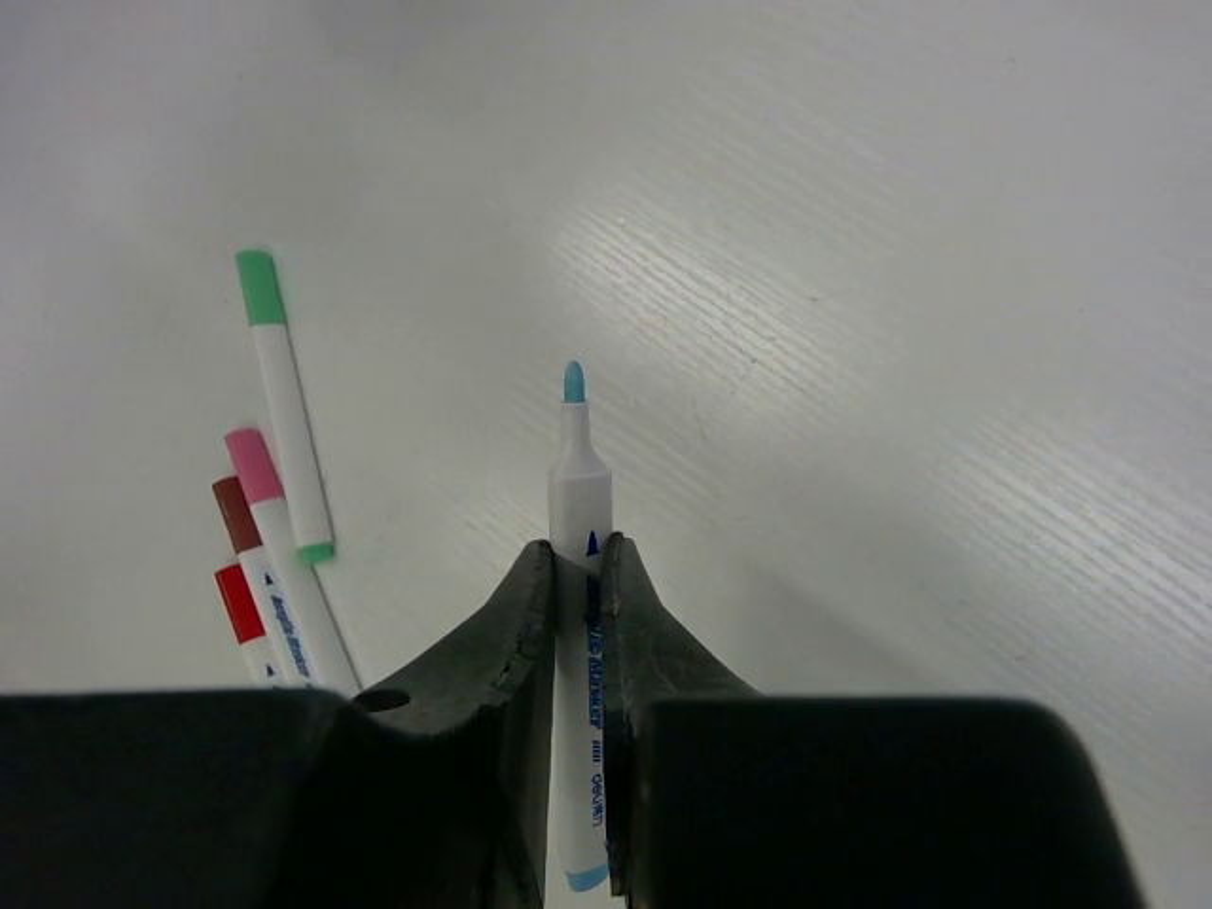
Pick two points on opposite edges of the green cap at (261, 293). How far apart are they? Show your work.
Physical span ≈ 2.9 cm
Endpoints: (253, 250), (268, 323)
Span in pixels = sqrt((268 - 253)^2 + (323 - 250)^2) = 75 px
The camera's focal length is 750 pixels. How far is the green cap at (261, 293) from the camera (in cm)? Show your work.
Distance from the camera = focal length * physical span / span in pixels = 750 * 2.9 / 75 = 29.0 cm
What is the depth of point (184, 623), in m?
0.299
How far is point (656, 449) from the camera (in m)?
0.235
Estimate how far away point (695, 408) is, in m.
0.231
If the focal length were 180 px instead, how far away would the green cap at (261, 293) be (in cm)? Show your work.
Distance from the camera = focal length * physical span / span in pixels = 180 * 2.9 / 75 = 7.0 cm
